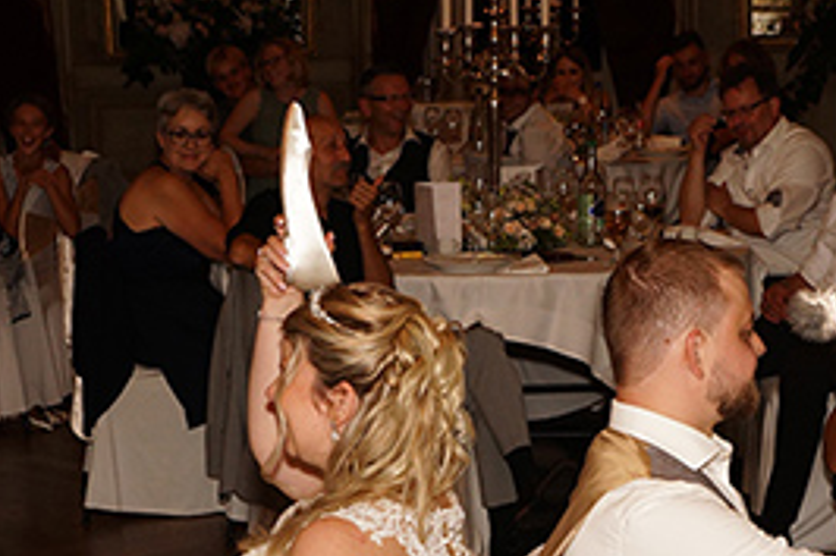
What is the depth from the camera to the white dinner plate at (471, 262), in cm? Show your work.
Opposite edges: (424, 263), (513, 263)
Real size across the view ~ 26.4 cm
Size in the image = 513 - 424 = 89 px
Focal length ~ 2190 px
Depth = focal length * real size / size in the image = 2190 * 26.4 / 89 = 649.6 cm
